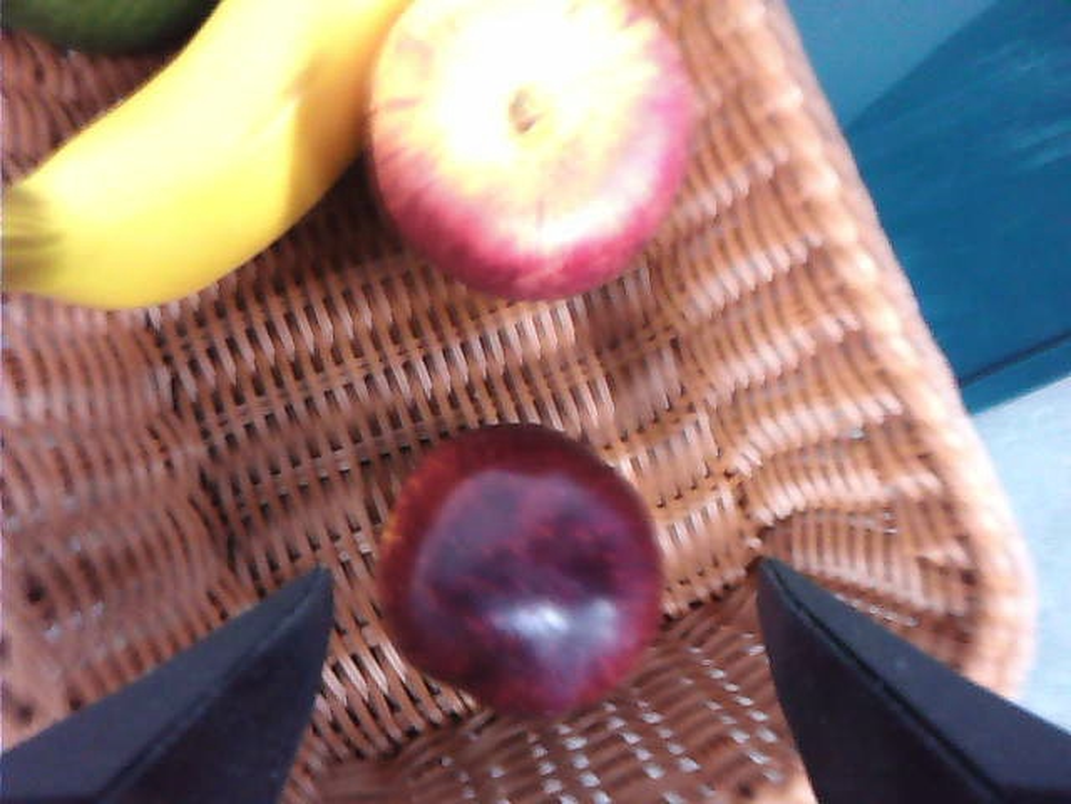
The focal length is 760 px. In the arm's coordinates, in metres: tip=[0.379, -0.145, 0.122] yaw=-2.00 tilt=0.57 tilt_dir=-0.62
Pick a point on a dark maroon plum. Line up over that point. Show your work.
Dark maroon plum: pixel (522, 578)
Going straight down, the gripper lands at: (540, 582)
Gap right in the image: about -0.004 m
Gap up in the image: about 0.001 m
Image right, in the arm's axes = (cos(yaw), sin(yaw)) = (cos(-2.00), sin(-2.00)) = (-0.416, -0.909)
Image up, in the arm's axes = (-sin(yaw), cos(yaw)) = (0.909, -0.416)
Move = gap right * image right + gap up * image up = -0.004 * (-0.416, -0.909) + 0.001 * (0.909, -0.416) = (0.003, 0.003) m
New position = tip + move = (0.379, -0.145) + (0.003, 0.003) = (0.382, -0.142) m
Distance to move = sqrt(0.003^2 + 0.003^2) = 0.004 m
Lined up already (within 0.02 m)? 0.004 < 0.02, so yes
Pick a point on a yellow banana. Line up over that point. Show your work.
Yellow banana: pixel (158, 200)
Going straight down, the gripper lands at: (540, 582)
Gap right in the image: about -0.074 m
Gap up in the image: about 0.072 m
Image right, in the arm's axes = (cos(yaw), sin(yaw)) = (cos(-2.00), sin(-2.00)) = (-0.416, -0.909)
Image up, in the arm's axes = (-sin(yaw), cos(yaw)) = (0.909, -0.416)
Move = gap right * image right + gap up * image up = -0.074 * (-0.416, -0.909) + 0.072 * (0.909, -0.416) = (0.096, 0.037) m
New position = tip + move = (0.379, -0.145) + (0.096, 0.037) = (0.475, -0.108) m
Distance to move = sqrt(0.096^2 + 0.037^2) = 0.103 m
Lined up already (within 0.02 m)? 0.103 >= 0.02, so no
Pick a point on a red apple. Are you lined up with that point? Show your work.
Red apple: pixel (532, 118)
Going straight down, the gripper lands at: (540, 582)
Gap right in the image: about -0.003 m
Gap up in the image: about 0.089 m
Image right, in the arm's axes = (cos(yaw), sin(yaw)) = (cos(-2.00), sin(-2.00)) = (-0.416, -0.909)
Image up, in the arm's axes = (-sin(yaw), cos(yaw)) = (0.909, -0.416)
Move = gap right * image right + gap up * image up = -0.003 * (-0.416, -0.909) + 0.089 * (0.909, -0.416) = (0.082, -0.034) m
New position = tip + move = (0.379, -0.145) + (0.082, -0.034) = (0.461, -0.179) m
Distance to move = sqrt(0.082^2 + (-0.034)^2) = 0.089 m
Lined up (within 0.02 m)? 0.089 >= 0.02, so no
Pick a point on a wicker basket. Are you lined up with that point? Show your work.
Wicker basket: pixel (210, 444)
Going straight down, the gripper lands at: (540, 582)
Gap right in the image: about -0.078 m
Gap up in the image: about 0.034 m
Image right, in the arm's axes = (cos(yaw), sin(yaw)) = (cos(-2.00), sin(-2.00)) = (-0.416, -0.909)
Image up, in the arm's axes = (-sin(yaw), cos(yaw)) = (0.909, -0.416)
Move = gap right * image right + gap up * image up = -0.078 * (-0.416, -0.909) + 0.034 * (0.909, -0.416) = (0.063, 0.057) m
New position = tip + move = (0.379, -0.145) + (0.063, 0.057) = (0.442, -0.088) m
Distance to move = sqrt(0.063^2 + 0.057^2) = 0.085 m
Lined up (within 0.02 m)? 0.085 >= 0.02, so no
